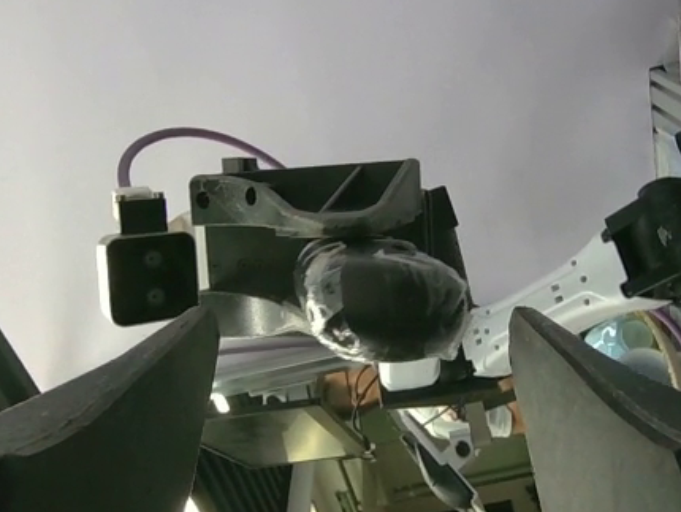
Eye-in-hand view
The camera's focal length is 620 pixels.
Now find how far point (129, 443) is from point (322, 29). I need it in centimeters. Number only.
65.8
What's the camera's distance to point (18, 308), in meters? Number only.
0.876
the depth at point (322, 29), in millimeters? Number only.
688
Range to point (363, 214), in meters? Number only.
0.184
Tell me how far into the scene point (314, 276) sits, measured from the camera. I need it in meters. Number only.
0.159
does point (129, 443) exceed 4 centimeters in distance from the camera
Yes
